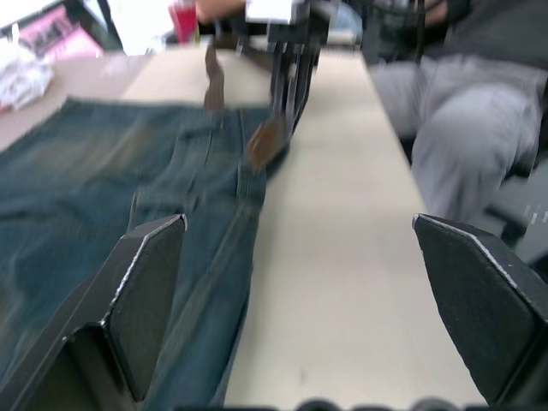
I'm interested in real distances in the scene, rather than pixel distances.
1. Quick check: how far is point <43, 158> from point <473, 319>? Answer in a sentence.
The direct distance between point <43, 158> and point <473, 319> works out to 473 millimetres.
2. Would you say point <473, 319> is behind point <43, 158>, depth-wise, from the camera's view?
No
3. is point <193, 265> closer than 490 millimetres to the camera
Yes
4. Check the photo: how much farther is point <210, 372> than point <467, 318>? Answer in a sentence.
Point <210, 372> is more remote from the camera than point <467, 318> by 119 millimetres.
